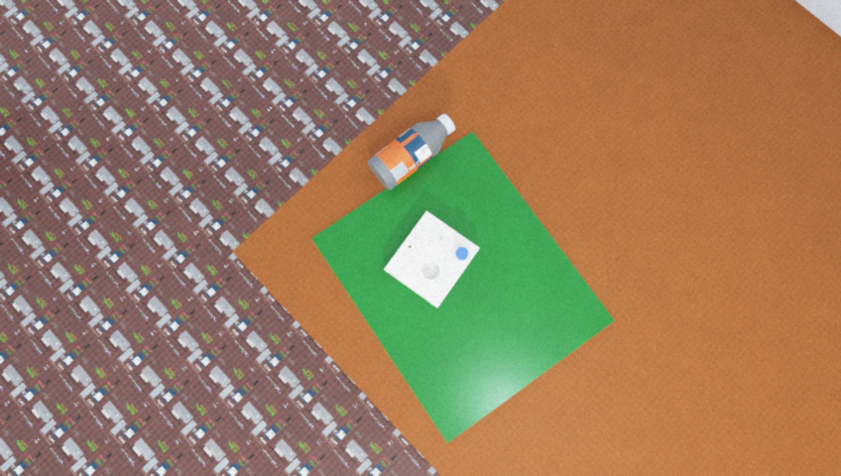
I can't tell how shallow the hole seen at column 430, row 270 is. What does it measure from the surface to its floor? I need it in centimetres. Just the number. 1.0
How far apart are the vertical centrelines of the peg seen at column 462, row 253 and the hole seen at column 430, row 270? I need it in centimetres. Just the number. 5.2
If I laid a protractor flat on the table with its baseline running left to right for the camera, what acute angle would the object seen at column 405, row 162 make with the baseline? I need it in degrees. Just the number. 39
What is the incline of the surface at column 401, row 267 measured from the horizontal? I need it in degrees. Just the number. 0
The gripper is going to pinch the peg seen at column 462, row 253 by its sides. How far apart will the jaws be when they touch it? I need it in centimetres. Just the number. 1.9
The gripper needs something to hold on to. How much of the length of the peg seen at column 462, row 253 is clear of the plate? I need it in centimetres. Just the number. 1.5
